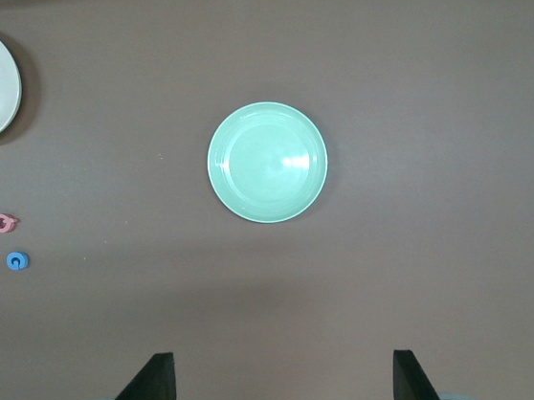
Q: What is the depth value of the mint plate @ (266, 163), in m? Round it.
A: It's roughly 0.63m from the lens.
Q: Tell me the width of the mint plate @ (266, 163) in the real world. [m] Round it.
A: About 0.20m, judging by the image.
